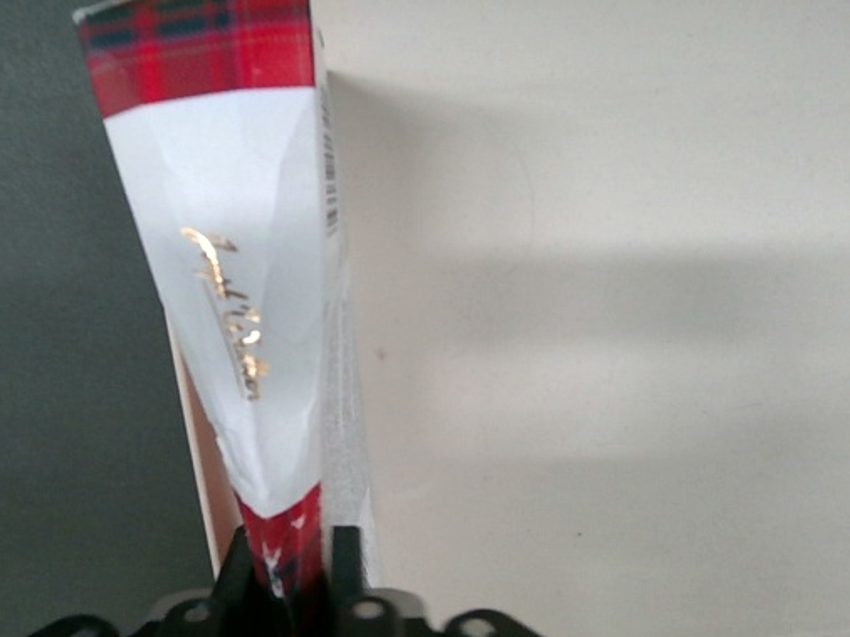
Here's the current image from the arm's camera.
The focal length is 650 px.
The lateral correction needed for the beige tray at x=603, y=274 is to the right.
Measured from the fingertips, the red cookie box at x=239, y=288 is 8 cm away.
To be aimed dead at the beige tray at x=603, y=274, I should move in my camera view up.
